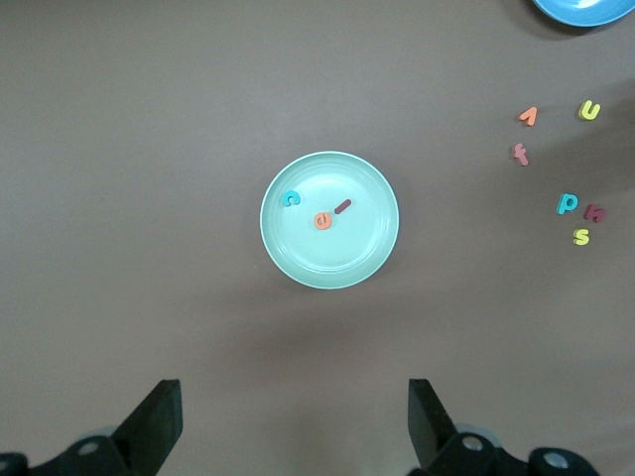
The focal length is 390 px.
From the wrist camera, does the green plate located at (366, 248) show up left or right of the gripper?
right
What is the depth gap between the gripper fingertips and the green plate located at (366, 248), along the approach direction only, in meters? Digits only.
0.410
In the wrist cam, what up/down offset separates the end effector's pointing axis from the green plate located at (366, 248), in meters? Digits only. Positive means down.
-0.018
